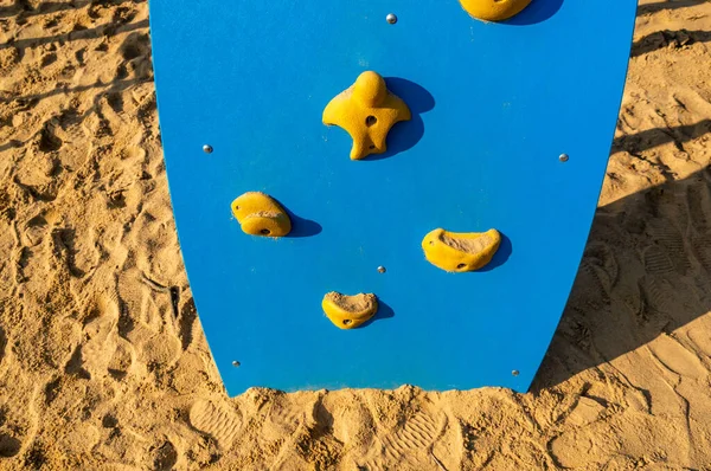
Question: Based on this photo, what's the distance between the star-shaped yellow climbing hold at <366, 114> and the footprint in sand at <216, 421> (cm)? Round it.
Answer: Approx. 83 cm

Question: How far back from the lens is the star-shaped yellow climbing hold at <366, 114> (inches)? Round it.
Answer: Approx. 59 in

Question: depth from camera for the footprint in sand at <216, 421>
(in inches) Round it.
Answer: Approx. 76 in

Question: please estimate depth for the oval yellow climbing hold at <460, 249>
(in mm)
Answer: Approx. 1646 mm

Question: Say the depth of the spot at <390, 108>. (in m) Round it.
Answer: Approx. 1.50 m

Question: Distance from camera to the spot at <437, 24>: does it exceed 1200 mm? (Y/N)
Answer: Y

